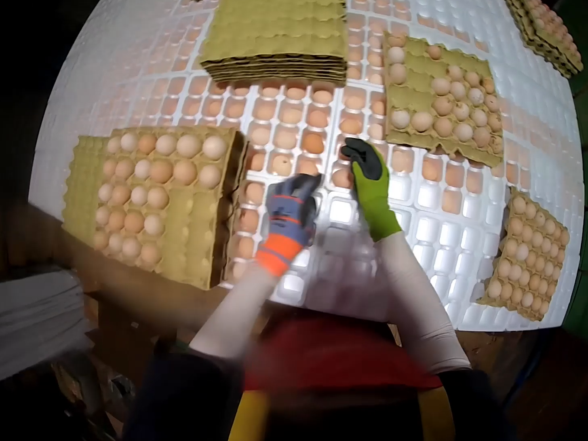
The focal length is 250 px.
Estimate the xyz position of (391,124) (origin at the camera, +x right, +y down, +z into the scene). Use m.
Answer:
(0.188, -0.180, 0.422)

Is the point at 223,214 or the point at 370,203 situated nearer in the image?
the point at 370,203

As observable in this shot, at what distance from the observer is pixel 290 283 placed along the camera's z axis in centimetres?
54.1

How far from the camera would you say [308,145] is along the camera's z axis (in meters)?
0.511

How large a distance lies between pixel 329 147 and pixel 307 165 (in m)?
0.066

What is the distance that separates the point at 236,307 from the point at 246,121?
0.369 m

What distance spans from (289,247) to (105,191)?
1.267ft

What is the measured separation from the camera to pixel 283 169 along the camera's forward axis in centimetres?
52.6

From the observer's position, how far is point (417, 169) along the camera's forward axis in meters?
0.449

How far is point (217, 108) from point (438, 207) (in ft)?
1.774

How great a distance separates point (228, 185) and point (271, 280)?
0.181m

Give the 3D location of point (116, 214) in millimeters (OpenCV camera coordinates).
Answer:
(-342, -11, 388)

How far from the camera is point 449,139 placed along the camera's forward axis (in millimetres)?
406

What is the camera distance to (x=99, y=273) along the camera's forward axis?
1.446 metres

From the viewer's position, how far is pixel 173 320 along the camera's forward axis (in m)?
1.164

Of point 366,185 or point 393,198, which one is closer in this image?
point 366,185

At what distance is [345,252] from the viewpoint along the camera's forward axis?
49.5 centimetres

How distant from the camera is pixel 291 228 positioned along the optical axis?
0.409 meters

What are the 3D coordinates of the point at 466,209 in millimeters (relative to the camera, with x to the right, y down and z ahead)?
(375, -22, 443)

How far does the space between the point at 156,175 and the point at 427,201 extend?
518mm
